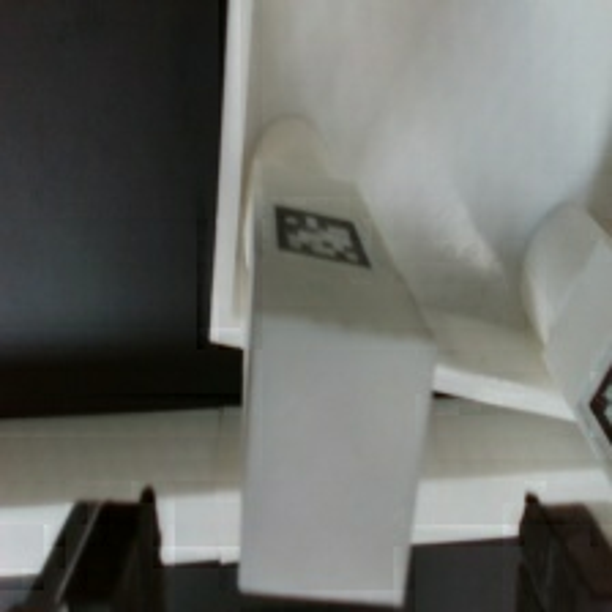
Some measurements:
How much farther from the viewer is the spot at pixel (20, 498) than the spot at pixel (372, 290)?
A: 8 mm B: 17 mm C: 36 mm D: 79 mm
D
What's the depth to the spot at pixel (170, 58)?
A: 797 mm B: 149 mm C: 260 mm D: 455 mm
B
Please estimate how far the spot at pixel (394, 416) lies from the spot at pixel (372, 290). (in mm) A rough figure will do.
15 mm
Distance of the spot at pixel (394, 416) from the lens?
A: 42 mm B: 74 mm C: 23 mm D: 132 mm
B
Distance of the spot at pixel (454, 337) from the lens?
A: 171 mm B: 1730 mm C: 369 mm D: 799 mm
A
